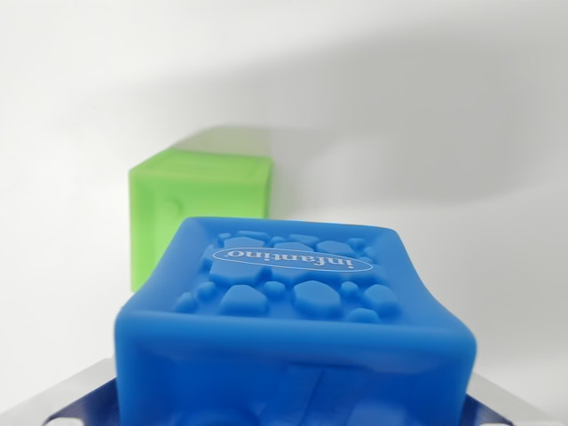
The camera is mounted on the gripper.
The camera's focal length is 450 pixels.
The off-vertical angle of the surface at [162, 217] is 89 degrees.
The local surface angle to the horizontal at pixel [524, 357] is 0 degrees.
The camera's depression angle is 74 degrees.
